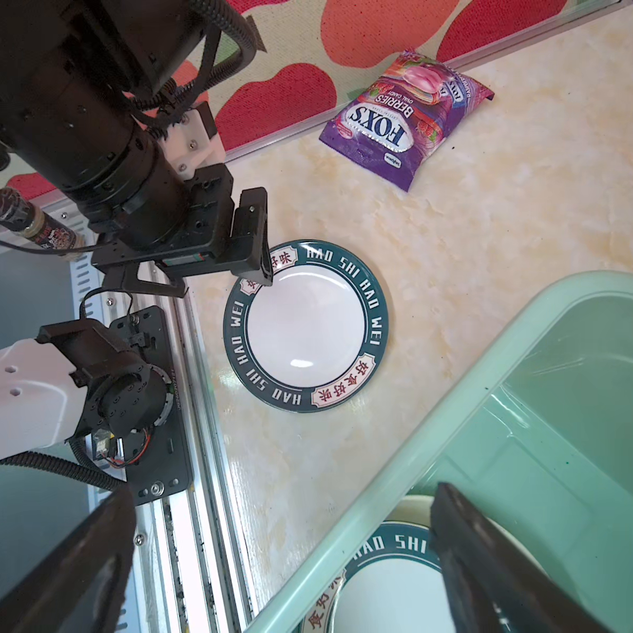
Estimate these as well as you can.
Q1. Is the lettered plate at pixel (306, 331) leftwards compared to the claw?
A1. no

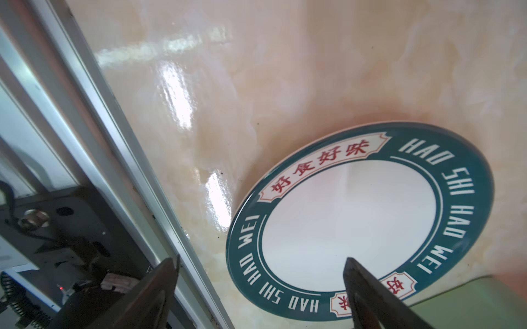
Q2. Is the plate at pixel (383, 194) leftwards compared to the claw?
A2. no

